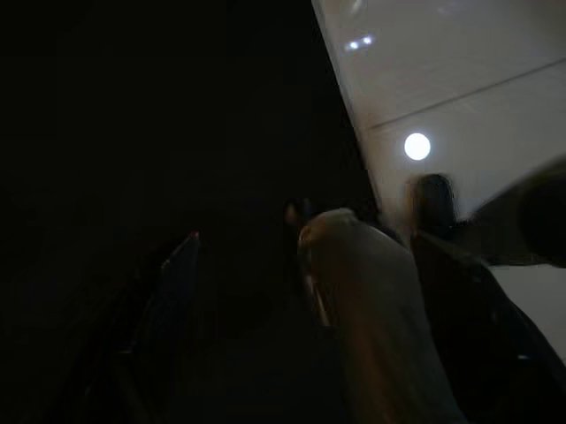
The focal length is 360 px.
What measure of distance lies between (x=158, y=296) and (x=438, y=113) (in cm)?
68.5

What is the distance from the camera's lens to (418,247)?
0.345 ft

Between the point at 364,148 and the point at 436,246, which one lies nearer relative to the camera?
the point at 436,246

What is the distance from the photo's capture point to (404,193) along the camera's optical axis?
0.66 metres

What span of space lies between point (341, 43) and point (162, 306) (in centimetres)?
64.6

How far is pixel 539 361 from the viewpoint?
6.5 cm

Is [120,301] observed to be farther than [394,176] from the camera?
No

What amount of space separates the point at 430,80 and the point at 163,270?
68.5cm

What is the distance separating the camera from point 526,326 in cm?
7.0

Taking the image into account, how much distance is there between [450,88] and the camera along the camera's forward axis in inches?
25.58

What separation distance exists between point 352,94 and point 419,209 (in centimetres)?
23.4

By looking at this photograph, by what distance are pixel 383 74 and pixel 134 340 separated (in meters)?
0.66

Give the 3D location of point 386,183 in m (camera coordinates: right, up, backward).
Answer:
(0.190, 0.054, -0.654)

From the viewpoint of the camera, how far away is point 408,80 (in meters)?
0.64

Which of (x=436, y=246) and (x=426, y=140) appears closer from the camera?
(x=436, y=246)

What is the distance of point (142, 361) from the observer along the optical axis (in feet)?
0.23

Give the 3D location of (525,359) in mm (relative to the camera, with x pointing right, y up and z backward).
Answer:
(46, -28, -66)

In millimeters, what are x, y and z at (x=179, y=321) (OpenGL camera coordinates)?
(-26, -28, -90)

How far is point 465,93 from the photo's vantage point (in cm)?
65.3

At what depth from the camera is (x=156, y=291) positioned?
0.08 meters

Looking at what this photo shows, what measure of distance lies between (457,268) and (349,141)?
57.2cm
